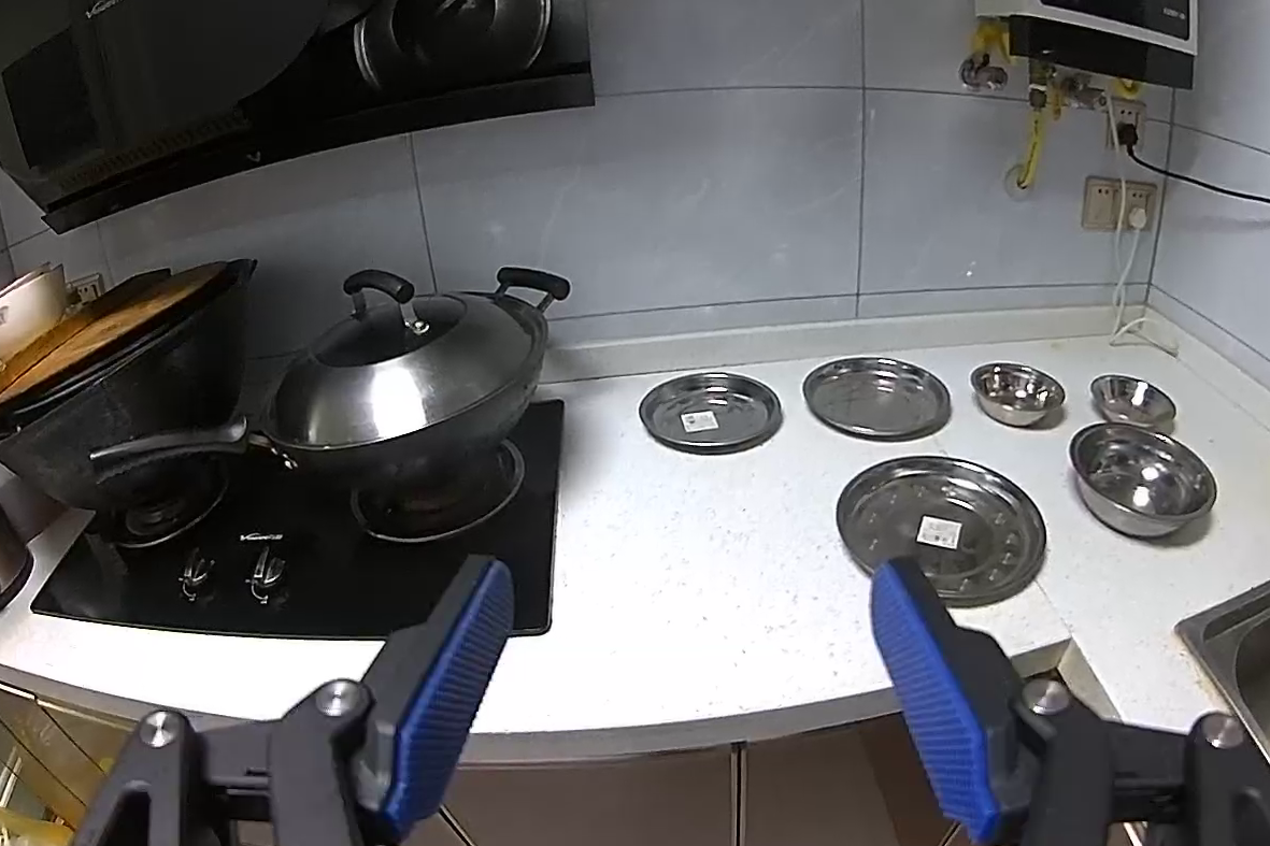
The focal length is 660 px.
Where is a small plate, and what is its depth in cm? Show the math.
Pixel: (716, 411)
Edge pixels: (639, 412), (781, 412)
Apparent size = 781 − 639 = 142 px
Actual size ≈ 16.5 cm
Depth = focal length × actual size / apparent size = 660 × 16.5 / 142 = 76.7 cm
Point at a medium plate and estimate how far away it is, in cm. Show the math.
Pixel: (866, 397)
Edge pixels: (804, 395), (950, 402)
Apparent size = √((950 − 804)² + (402 − 395)²) = 146 px
Actual size ≈ 18.1 cm
Depth = focal length × actual size / apparent size = 660 × 18.1 / 146 = 81.8 cm
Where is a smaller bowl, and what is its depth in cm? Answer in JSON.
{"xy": [1015, 397], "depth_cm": 77.0}
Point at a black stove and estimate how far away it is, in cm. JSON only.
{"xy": [281, 557], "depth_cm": 55.2}
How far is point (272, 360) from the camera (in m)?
0.803
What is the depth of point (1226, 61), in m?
0.653
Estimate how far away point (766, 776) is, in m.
0.472
